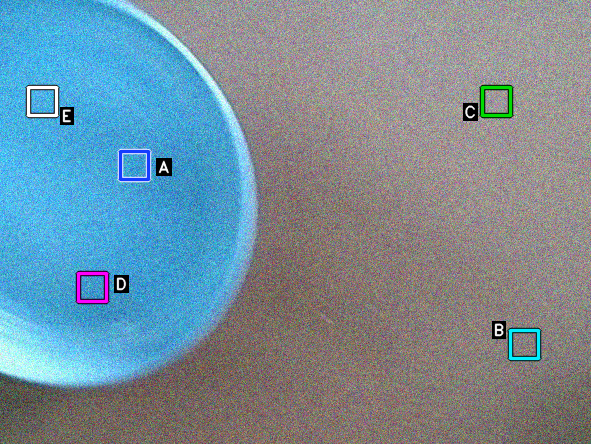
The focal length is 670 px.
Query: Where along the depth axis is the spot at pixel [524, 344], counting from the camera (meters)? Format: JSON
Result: {"estimate_m": 0.375}
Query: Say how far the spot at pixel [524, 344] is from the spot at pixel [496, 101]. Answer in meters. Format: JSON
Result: {"estimate_m": 0.134}
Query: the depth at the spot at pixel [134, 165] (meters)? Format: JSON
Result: {"estimate_m": 0.339}
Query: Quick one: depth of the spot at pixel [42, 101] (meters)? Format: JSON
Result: {"estimate_m": 0.330}
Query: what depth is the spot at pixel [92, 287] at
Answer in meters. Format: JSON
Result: {"estimate_m": 0.352}
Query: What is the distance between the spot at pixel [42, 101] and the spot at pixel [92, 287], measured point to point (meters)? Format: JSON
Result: {"estimate_m": 0.098}
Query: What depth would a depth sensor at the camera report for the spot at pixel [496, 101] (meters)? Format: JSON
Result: {"estimate_m": 0.342}
